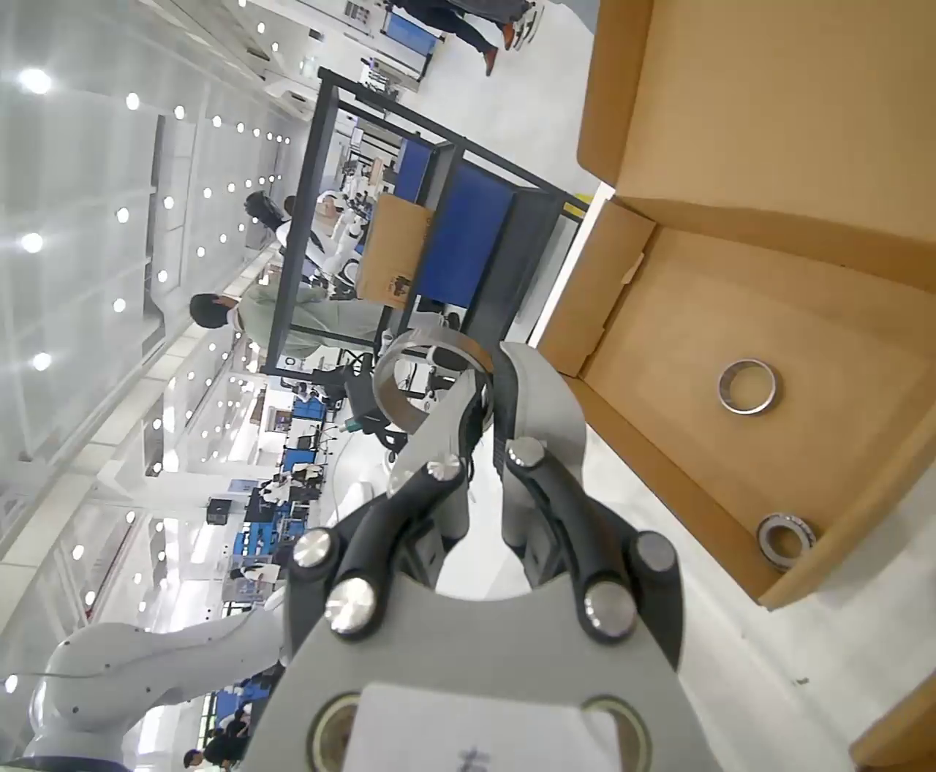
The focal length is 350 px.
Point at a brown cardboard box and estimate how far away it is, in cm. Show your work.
Pixel: (401, 224)
Endpoints: (378, 302), (406, 201)
Size in pixels = √((406 − 378)² + (302 − 201)²) = 105 px
True size ≈ 31.1 cm
Distance from the camera = focal length × true size / size in pixels = 350 × 31.1 / 105 = 103.7 cm
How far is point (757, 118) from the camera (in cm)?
23.7
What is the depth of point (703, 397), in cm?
32.2
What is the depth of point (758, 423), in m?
0.277
